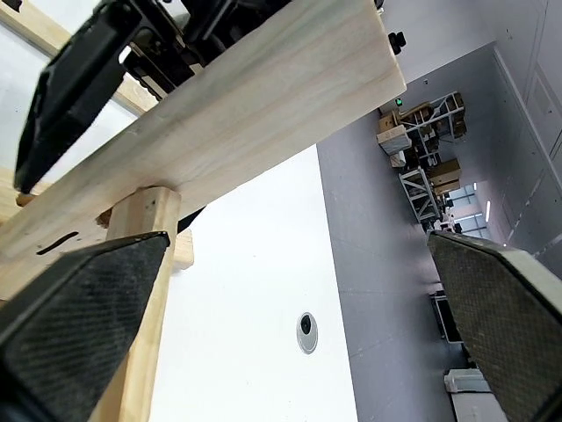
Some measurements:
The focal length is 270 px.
**Question:** From the camera's viewpoint, is the short crossbar at x=165, y=265 closer in than pixel x=327, y=376?
**Answer:** Yes

**Question:** So which is further, pixel x=278, y=325 or pixel x=332, y=126?
**Answer:** pixel x=278, y=325

**Question:** checking depth order, pixel x=128, y=185 or pixel x=278, y=360 nearer the camera?
**Answer:** pixel x=128, y=185

**Question:** distance camera pixel x=113, y=49
In centimeters, please. Leave out the unit.
**Answer:** 11.2

**Question:** What's the distance between the short crossbar at x=165, y=265 and pixel x=327, y=376 (centimeters)? Leave out the unit.
**Answer:** 41.4

**Question:** Distance of pixel x=292, y=342 from the lens (centimeters)? Leave out the unit.
**Answer:** 38.1

**Question:** how far pixel x=292, y=342 from pixel x=113, y=49
In centimeters, please. Leave out the unit.
**Answer:** 37.0

**Question:** Distance, pixel x=278, y=325 to pixel x=332, y=126 (centimeters)? Leave out the unit.
**Answer:** 31.5

